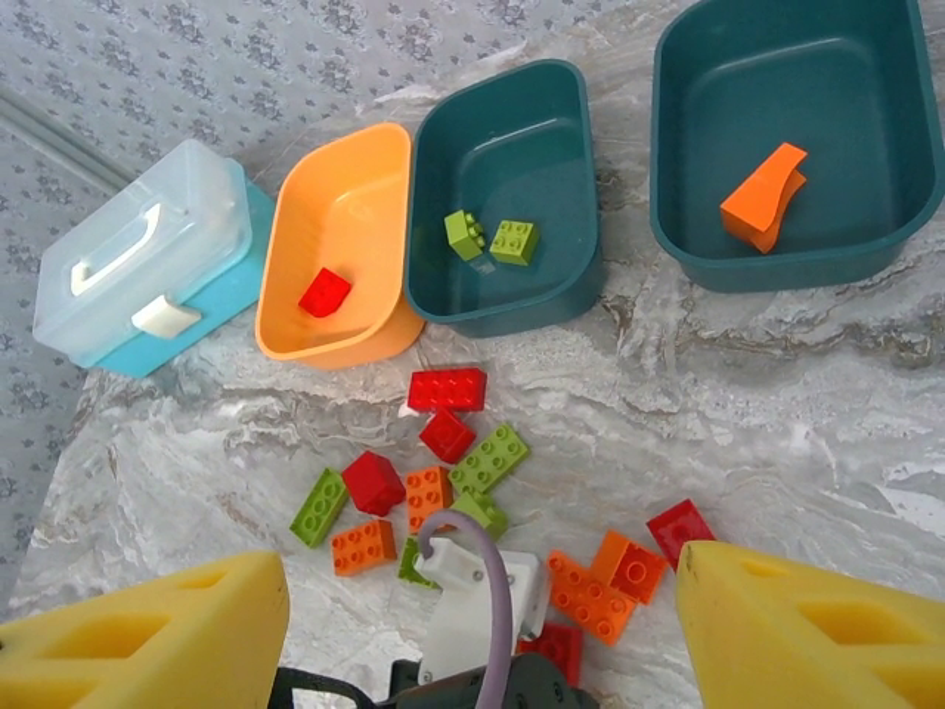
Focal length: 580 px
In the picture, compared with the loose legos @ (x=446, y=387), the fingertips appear lower.
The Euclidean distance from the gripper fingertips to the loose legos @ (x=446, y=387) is 38.4 centimetres.
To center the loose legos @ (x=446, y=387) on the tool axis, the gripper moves 2.3 centimetres left and 15.5 centimetres down.
